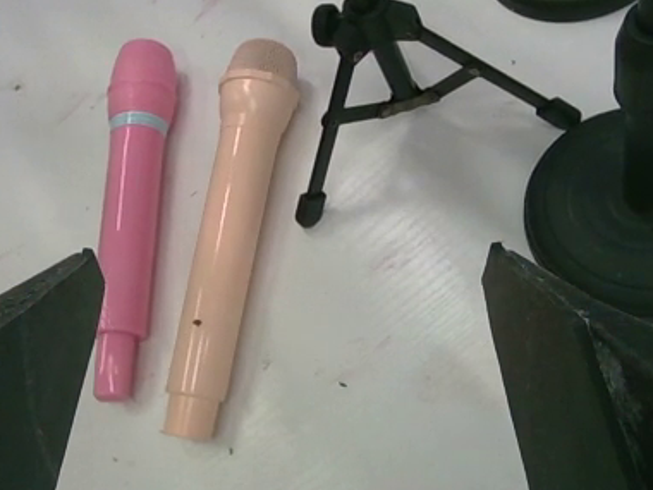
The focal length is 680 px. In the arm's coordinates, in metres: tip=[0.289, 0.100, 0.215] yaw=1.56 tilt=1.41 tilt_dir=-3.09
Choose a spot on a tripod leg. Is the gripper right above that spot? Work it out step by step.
Tripod leg: pixel (311, 202)
Spot straight below the gripper: (452, 425)
Offset right in the picture ~ -0.062 m
Offset up in the picture ~ 0.120 m
Picture right, in the arm's axes = (cos(yaw), sin(yaw)) = (cos(1.56), sin(1.56)) = (0.011, 1.000)
Picture up, in the arm's axes = (-sin(yaw), cos(yaw)) = (-1.000, 0.011)
Move = offset right * picture right + offset up * picture up = -0.062 * (0.011, 1.000) + 0.120 * (-1.000, 0.011) = (-0.121, -0.061) m
New position = tip + move = (0.289, 0.100) + (-0.121, -0.061) = (0.168, 0.039) m
Distance to move = sqrt((-0.121)**2 + (-0.061)**2) = 0.136 m
Lined up (within 0.02 m)? 0.136 >= 0.02, so no
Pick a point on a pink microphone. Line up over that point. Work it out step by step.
Pink microphone: pixel (145, 76)
Spot straight below the gripper: (452, 425)
Offset right in the picture ~ -0.171 m
Offset up in the picture ~ 0.223 m
Picture right, in the arm's axes = (cos(yaw), sin(yaw)) = (cos(1.56), sin(1.56)) = (0.011, 1.000)
Picture up, in the arm's axes = (-sin(yaw), cos(yaw)) = (-1.000, 0.011)
Move = offset right * picture right + offset up * picture up = -0.171 * (0.011, 1.000) + 0.223 * (-1.000, 0.011) = (-0.225, -0.169) m
New position = tip + move = (0.289, 0.100) + (-0.225, -0.169) = (0.064, -0.069) m
Distance to move = sqrt((-0.225)**2 + (-0.169)**2) = 0.281 m
Lined up to begin with (within 0.02 m)? 0.281 >= 0.02, so no
